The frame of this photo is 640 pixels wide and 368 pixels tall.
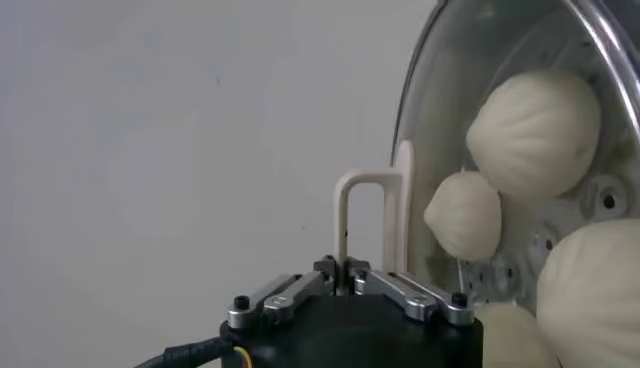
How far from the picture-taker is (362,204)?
1.705 feet

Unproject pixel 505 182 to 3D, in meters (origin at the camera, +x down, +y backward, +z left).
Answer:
(-0.003, -0.196, -0.110)

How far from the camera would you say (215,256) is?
0.534 meters

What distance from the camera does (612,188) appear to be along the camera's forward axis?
0.553ft

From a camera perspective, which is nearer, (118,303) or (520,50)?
(520,50)

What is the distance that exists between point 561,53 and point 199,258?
0.524 meters

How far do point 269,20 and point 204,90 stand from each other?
142 mm

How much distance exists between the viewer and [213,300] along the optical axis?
54.7 cm

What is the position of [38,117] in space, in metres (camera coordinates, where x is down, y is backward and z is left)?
(-0.109, -0.510, 0.446)

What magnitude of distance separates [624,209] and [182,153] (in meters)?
0.513

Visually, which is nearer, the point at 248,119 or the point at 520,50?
the point at 520,50

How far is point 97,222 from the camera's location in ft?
1.741

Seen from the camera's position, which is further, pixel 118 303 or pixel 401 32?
pixel 118 303

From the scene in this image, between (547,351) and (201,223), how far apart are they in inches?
18.54

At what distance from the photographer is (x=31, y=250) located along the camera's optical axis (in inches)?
21.28

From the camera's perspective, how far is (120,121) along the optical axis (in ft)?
1.663

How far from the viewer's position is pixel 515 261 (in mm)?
243
